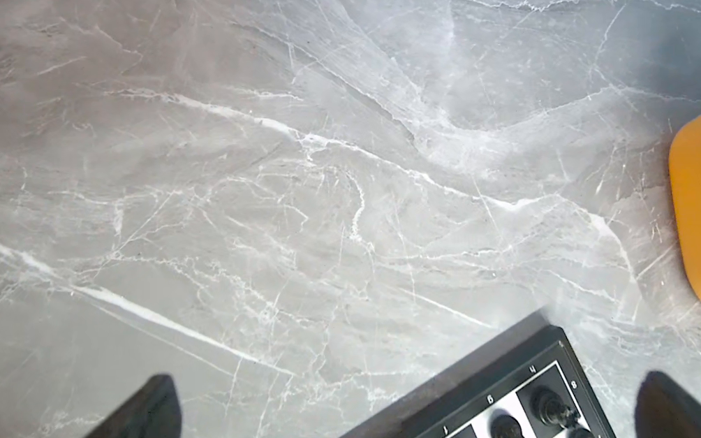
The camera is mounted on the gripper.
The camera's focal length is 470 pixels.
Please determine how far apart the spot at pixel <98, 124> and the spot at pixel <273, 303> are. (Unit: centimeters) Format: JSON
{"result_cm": 15.4}
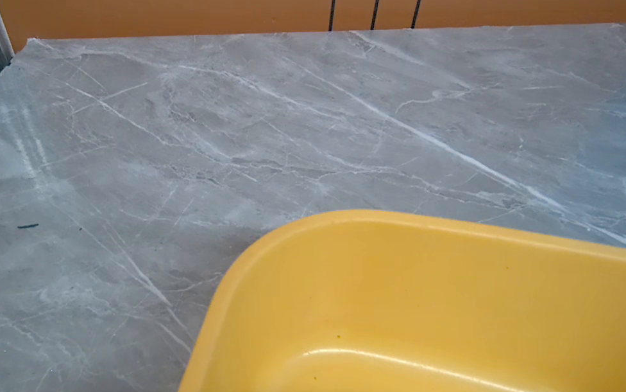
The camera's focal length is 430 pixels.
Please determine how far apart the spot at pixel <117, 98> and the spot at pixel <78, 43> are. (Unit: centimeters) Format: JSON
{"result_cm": 11.2}
